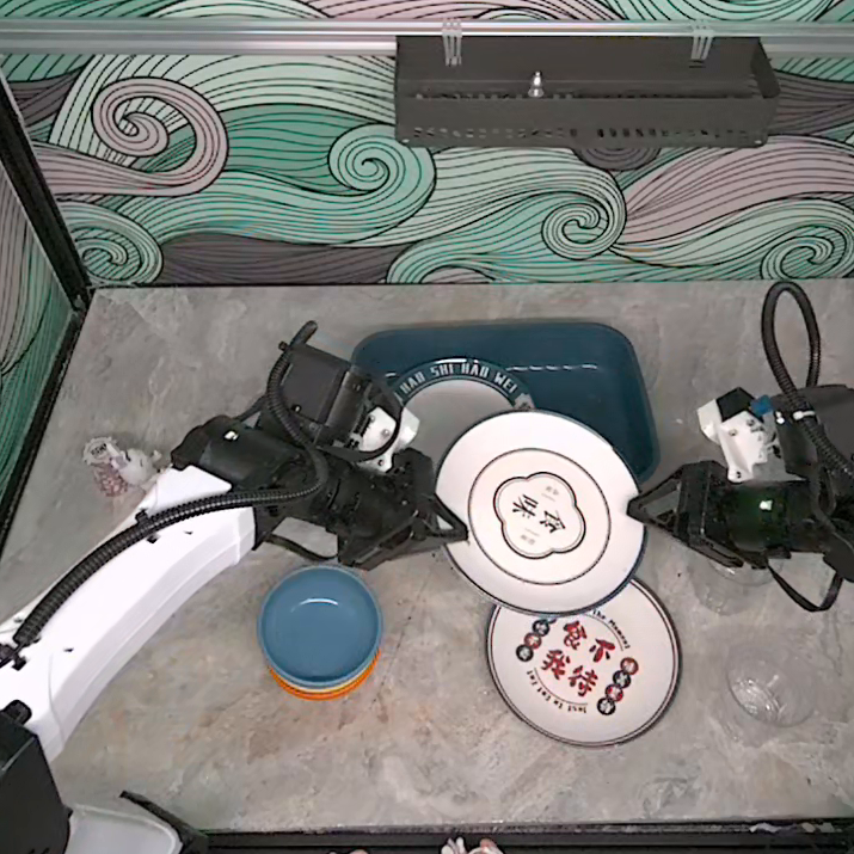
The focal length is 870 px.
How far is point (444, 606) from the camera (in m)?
0.939
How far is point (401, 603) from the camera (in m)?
0.938
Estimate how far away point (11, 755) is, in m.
0.398
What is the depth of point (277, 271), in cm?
125.4
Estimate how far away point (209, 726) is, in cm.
85.3
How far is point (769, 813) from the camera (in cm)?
80.5
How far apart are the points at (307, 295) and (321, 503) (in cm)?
63.7
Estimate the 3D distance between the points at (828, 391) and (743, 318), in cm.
58.4
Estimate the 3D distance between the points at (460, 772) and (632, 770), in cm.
16.4
